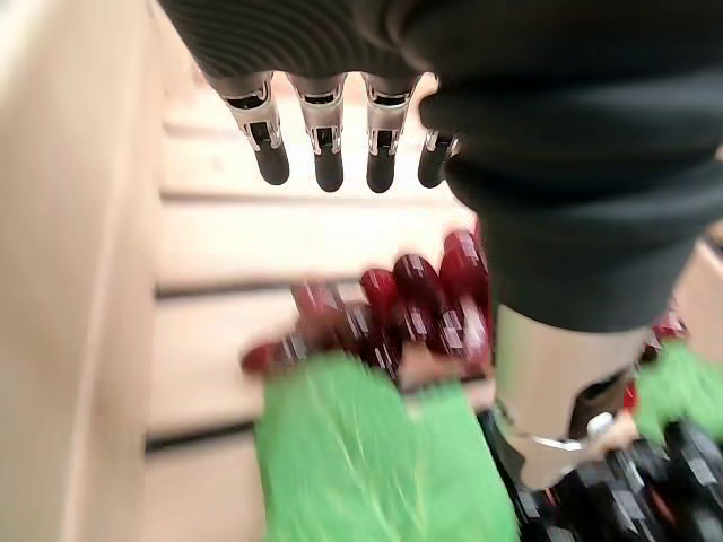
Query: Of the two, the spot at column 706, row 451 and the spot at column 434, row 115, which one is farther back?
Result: The spot at column 706, row 451
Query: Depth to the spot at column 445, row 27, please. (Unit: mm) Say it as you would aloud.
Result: Fifty millimetres
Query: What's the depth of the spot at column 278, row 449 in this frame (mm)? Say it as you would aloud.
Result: One hundred thirty-nine millimetres
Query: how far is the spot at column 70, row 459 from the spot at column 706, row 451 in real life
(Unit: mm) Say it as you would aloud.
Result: Two hundred thirty-nine millimetres
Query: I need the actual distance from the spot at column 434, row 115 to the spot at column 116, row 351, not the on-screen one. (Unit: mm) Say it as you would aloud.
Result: One hundred fifty-eight millimetres
